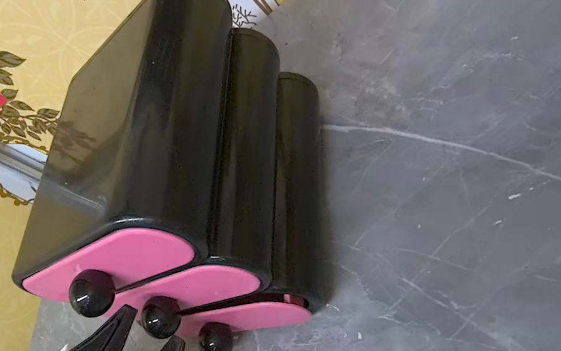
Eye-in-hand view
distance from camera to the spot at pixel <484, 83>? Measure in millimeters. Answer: ~343 mm
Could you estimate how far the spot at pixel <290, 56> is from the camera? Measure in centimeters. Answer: ~51.0 cm
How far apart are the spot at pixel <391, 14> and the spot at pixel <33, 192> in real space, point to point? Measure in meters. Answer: ~0.749 m
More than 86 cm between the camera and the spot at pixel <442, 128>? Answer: no
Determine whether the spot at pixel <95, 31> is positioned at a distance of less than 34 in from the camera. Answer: yes
